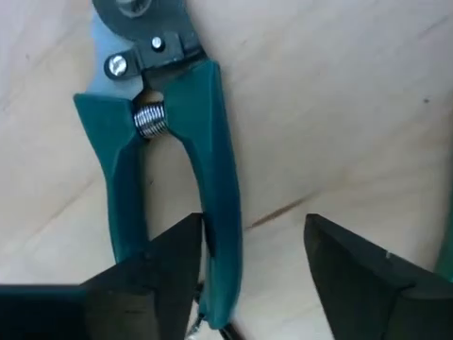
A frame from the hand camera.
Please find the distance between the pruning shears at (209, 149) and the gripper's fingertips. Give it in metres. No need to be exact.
0.03 m
